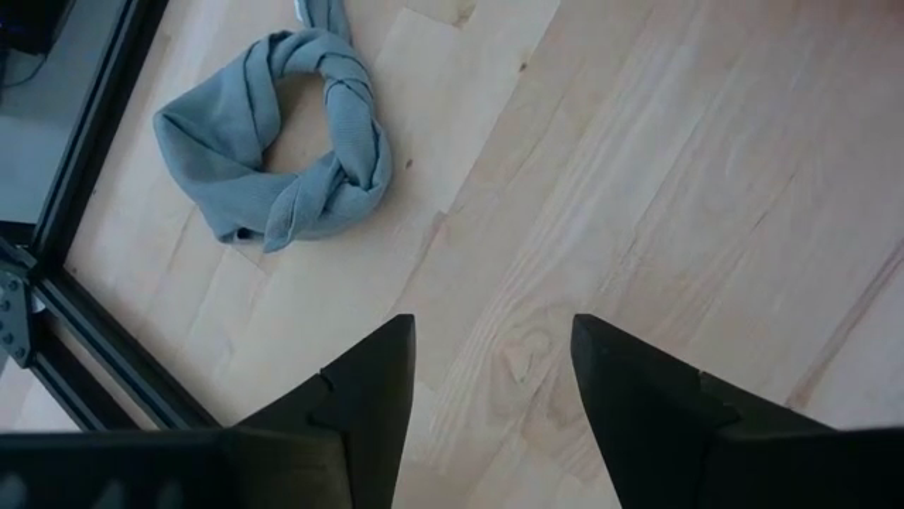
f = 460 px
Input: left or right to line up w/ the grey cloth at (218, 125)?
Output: I'd say left.
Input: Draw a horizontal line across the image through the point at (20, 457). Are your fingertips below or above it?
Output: In the image, the fingertips are above the point at (20, 457).
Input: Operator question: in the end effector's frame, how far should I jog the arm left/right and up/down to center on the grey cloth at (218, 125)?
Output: You'd move 0.166 m left and 0.036 m up.
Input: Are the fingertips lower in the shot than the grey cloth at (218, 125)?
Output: Yes.
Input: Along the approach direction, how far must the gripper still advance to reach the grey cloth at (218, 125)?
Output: The grey cloth at (218, 125) is 0.212 m ahead.
